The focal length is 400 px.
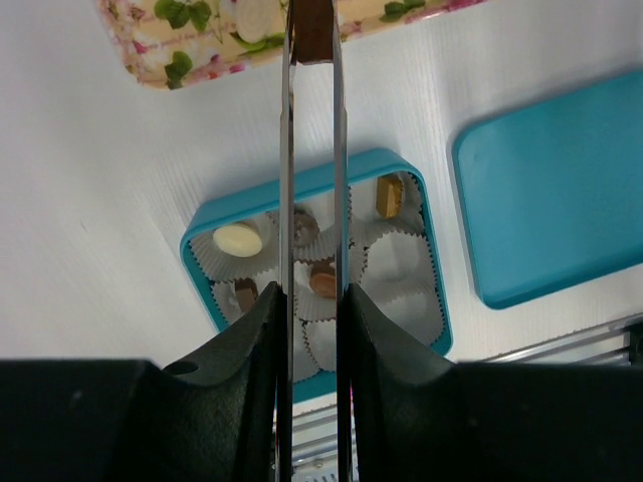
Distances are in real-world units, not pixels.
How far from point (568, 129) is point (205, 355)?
0.362 metres

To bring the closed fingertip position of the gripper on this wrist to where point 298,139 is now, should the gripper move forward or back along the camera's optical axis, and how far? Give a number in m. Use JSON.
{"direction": "forward", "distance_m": 0.162}

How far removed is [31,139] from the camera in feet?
0.955

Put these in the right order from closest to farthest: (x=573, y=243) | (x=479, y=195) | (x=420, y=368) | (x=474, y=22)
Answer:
(x=420, y=368)
(x=474, y=22)
(x=479, y=195)
(x=573, y=243)

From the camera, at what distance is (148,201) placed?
320 millimetres

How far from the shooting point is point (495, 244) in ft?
1.216

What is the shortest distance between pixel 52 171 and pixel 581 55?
1.386 feet

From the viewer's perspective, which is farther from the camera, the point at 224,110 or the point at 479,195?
the point at 479,195

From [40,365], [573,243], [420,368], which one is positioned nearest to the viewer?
[40,365]

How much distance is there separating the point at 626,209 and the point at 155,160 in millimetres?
425

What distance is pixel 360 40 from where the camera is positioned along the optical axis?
28.7 centimetres

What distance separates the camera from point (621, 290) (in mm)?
410

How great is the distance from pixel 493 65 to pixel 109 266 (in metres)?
0.357

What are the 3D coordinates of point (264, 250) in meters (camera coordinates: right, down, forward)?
(-0.047, 0.006, 0.324)

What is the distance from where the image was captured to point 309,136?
0.311 meters

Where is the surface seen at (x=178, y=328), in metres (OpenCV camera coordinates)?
(-0.137, 0.081, 0.373)

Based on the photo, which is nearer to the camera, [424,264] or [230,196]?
[230,196]

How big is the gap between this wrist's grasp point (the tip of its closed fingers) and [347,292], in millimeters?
24

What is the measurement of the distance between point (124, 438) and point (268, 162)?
11.77 inches

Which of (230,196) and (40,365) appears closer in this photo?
(40,365)

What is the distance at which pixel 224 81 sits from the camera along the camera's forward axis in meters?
0.289

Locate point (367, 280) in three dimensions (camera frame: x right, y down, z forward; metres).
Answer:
(0.041, 0.034, 0.359)

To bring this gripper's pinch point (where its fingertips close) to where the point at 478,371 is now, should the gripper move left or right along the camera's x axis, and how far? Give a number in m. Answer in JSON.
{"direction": "right", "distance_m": 0.017}

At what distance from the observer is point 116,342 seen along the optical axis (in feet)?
1.224

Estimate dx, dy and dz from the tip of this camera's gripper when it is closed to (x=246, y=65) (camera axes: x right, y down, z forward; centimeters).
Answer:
(-4.9, -14.1, 12.2)

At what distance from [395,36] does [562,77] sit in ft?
0.466

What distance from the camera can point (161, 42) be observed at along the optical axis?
0.892 ft
